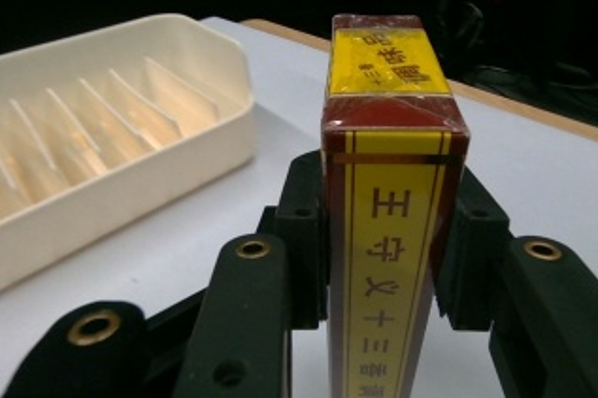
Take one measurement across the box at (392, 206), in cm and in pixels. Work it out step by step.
Real size: about 2.4 cm
Endpoints: (327, 206), (451, 206)
Apparent size = 451 - 327 = 124 px
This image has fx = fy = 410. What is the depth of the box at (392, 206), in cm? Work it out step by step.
Depth = focal length * real size / apparent size = 410 * 2.4 / 124 = 7.9 cm
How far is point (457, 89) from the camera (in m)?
0.437
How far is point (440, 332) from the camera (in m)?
0.216
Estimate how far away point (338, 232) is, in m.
0.083
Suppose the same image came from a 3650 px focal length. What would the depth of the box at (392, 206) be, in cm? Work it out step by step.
Depth = focal length * real size / apparent size = 3650 * 2.4 / 124 = 70.6 cm
